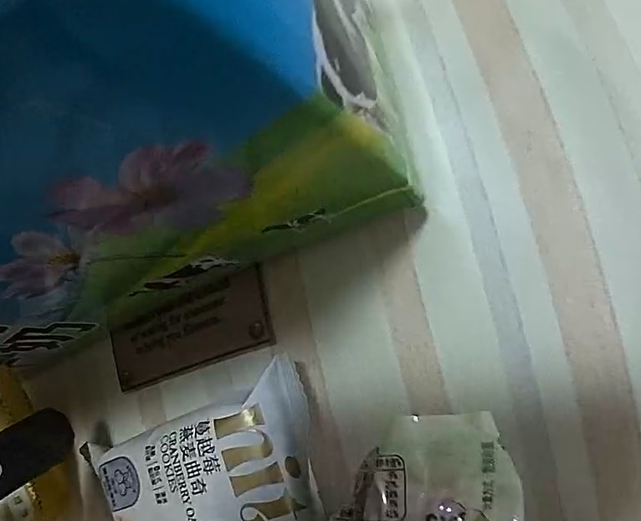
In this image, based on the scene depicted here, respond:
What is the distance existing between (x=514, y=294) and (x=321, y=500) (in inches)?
3.04

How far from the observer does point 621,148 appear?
10.8 centimetres

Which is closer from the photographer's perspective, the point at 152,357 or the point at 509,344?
the point at 509,344

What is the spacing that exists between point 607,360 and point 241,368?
3.91 inches

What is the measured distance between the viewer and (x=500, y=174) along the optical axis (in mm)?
121

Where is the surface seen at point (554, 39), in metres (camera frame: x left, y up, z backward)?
(-0.057, 0.062, -0.119)

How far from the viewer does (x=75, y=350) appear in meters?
0.178

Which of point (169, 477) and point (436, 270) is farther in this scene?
point (169, 477)

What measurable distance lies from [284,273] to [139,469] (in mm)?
82

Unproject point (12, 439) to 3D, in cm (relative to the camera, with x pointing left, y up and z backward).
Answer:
(10.9, -5.2, -14.8)

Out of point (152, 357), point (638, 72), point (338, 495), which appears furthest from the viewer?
point (152, 357)

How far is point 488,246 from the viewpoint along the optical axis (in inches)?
4.72

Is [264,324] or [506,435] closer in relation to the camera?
[506,435]

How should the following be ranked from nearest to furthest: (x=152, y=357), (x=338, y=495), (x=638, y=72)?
1. (x=638, y=72)
2. (x=338, y=495)
3. (x=152, y=357)

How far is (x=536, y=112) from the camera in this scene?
0.119 metres

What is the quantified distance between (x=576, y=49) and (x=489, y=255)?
6.1 cm

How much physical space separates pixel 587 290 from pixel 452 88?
63mm

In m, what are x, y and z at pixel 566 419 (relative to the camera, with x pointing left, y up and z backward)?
(-0.057, -0.035, -0.106)

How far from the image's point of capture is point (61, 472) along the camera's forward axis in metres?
0.184

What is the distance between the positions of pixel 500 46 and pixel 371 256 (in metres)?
0.067

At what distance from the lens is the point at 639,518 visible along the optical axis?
9.5 cm

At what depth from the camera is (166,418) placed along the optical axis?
15.8cm

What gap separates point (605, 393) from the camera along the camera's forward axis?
0.103 m
